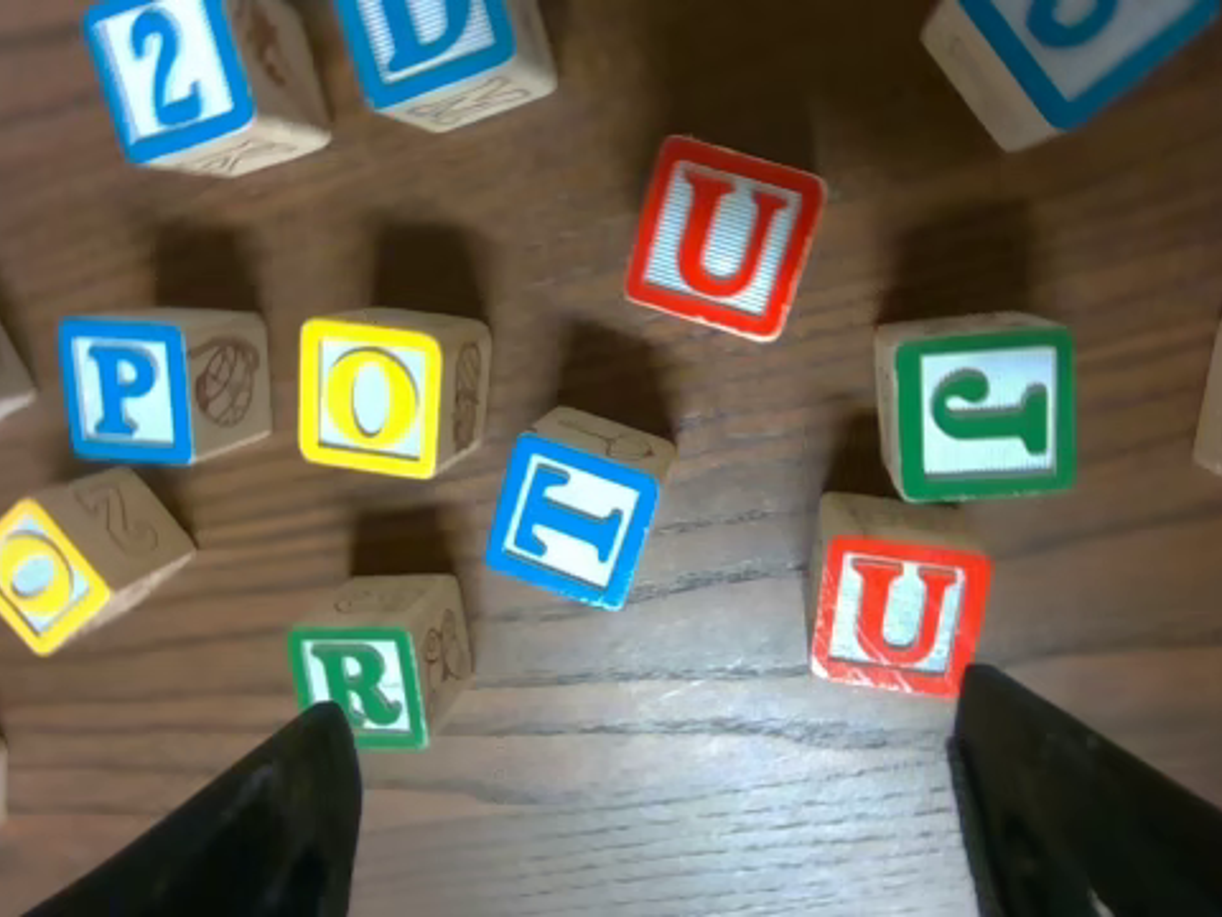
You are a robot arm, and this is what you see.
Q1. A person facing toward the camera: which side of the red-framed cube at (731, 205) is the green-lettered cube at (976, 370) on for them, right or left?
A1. left

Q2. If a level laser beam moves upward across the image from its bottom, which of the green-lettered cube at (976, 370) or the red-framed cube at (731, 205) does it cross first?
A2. the green-lettered cube

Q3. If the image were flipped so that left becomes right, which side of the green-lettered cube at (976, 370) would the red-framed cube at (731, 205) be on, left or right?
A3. right

